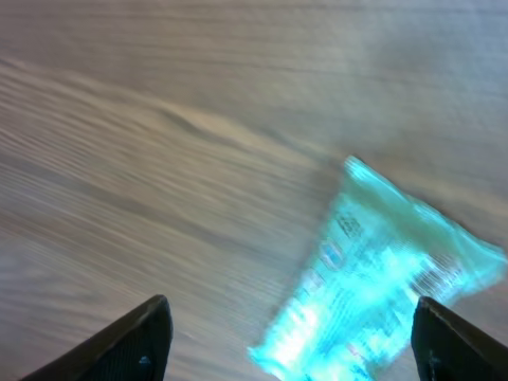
How far does the arm still need to advance before the fingertips are even with the green packet? Roughly is fine.
about 3 inches

side-to-side offset of the green packet from fingertips
Roughly is fine.
right: 2 inches

